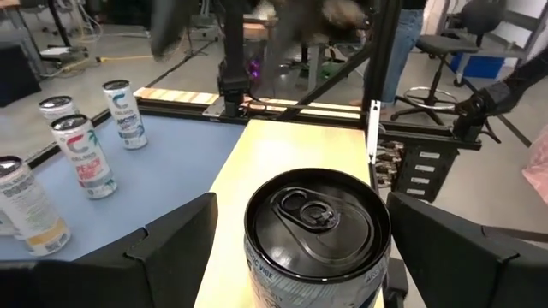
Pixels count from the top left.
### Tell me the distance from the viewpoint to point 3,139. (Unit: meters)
Its depth is about 2.003 m.

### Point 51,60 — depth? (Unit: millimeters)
Looks like 3216 mm.

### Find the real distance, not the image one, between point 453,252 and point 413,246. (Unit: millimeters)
About 18 mm.

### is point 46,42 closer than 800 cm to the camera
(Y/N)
Y

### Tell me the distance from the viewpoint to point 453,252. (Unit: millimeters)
71 mm.

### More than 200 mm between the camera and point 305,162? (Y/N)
Y

